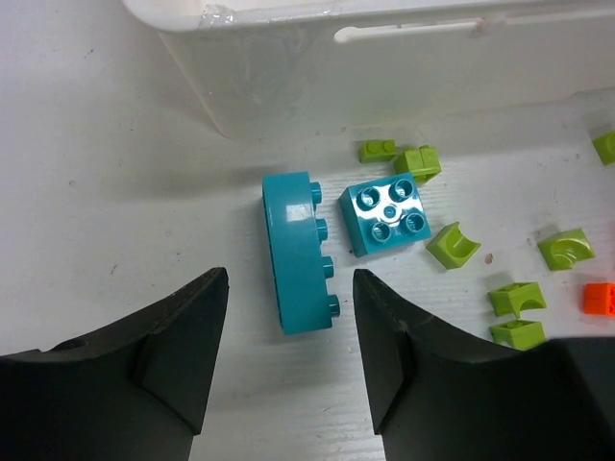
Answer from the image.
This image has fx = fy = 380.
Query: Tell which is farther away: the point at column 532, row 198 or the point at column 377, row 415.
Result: The point at column 532, row 198.
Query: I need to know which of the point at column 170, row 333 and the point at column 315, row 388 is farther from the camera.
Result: The point at column 315, row 388.
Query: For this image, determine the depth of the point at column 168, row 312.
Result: 9.7 centimetres.
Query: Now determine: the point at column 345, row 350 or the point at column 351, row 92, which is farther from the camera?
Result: The point at column 345, row 350.
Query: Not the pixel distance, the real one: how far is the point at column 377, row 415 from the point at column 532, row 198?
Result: 14.9 centimetres.
